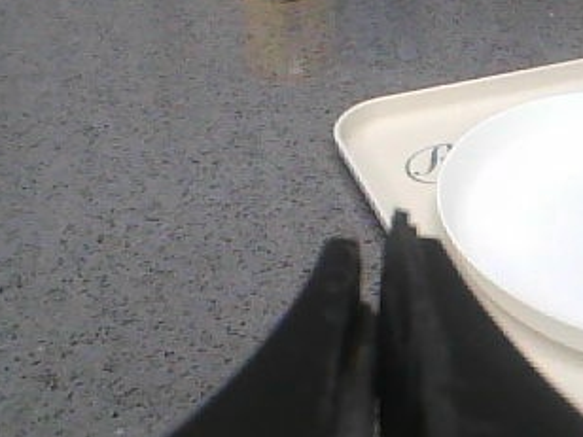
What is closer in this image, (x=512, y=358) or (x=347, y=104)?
(x=512, y=358)

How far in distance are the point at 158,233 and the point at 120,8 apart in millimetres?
281

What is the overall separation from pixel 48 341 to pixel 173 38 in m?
0.28

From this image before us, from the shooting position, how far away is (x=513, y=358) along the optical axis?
0.09m

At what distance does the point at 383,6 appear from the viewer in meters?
0.62

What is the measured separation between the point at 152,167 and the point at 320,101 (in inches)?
4.08

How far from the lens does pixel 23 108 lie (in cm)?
53.0

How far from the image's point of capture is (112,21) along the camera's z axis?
0.63 meters

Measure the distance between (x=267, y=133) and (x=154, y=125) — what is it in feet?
0.21

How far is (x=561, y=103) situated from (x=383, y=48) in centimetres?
15.0

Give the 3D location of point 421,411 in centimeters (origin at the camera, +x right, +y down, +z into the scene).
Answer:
(1.2, 1.7, 8.5)

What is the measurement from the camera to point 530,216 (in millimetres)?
402

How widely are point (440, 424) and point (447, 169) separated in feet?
1.09

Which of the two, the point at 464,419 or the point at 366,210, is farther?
the point at 366,210

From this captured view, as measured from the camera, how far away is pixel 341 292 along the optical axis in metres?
0.11

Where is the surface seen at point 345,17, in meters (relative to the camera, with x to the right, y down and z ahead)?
(0.035, -0.134, 0.611)

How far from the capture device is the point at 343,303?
0.339 ft

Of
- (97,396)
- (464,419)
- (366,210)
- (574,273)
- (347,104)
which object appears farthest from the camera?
(347,104)

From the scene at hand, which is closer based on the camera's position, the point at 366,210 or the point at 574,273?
the point at 574,273

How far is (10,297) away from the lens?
39.1cm

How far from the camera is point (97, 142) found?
49.2cm

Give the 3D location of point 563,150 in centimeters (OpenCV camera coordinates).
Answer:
(13.1, -3.2, 43.8)

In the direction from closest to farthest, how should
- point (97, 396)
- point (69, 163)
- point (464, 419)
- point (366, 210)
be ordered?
point (464, 419)
point (97, 396)
point (366, 210)
point (69, 163)
